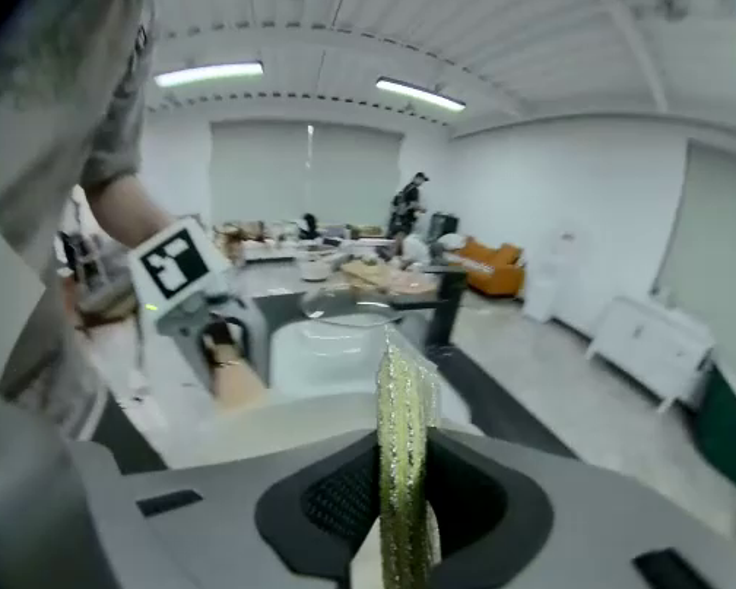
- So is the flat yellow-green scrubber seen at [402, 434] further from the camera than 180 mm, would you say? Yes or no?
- No.
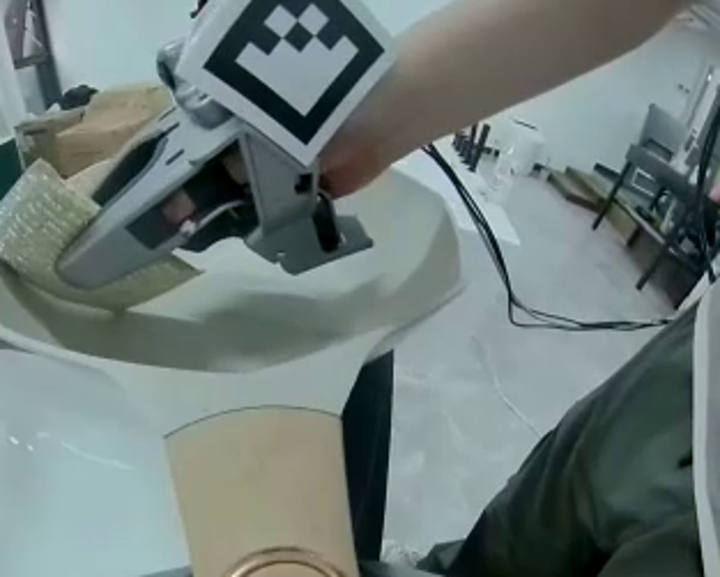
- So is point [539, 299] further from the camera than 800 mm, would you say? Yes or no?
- Yes.
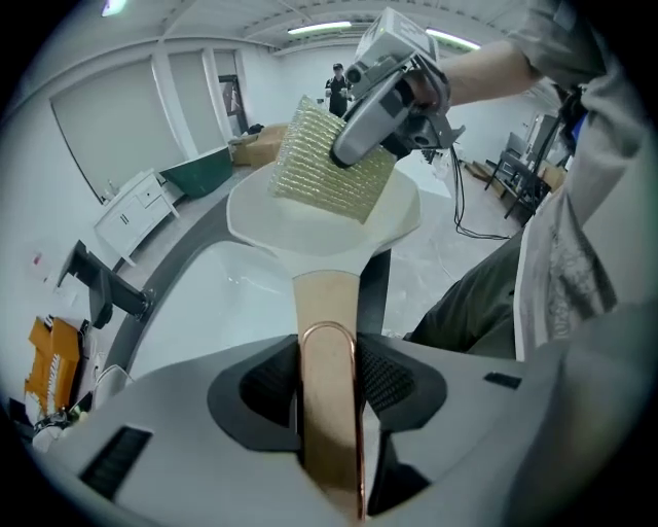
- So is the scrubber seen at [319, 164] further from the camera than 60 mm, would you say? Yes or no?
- Yes.
